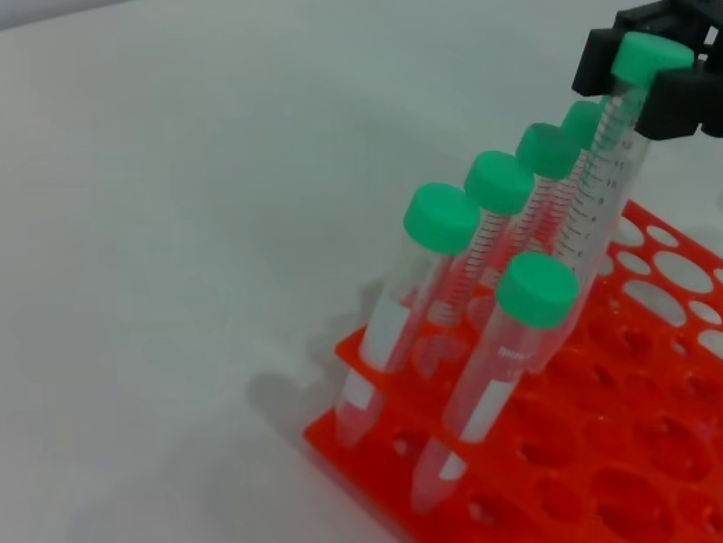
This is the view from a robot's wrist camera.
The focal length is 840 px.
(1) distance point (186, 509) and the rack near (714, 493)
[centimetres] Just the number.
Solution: 17.9
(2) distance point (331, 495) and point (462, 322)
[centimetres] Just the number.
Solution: 7.7
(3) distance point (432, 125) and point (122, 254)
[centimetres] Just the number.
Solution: 23.1
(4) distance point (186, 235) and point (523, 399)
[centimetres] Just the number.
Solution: 17.0
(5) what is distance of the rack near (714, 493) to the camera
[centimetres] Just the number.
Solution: 29.1
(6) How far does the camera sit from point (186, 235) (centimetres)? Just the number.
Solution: 37.5
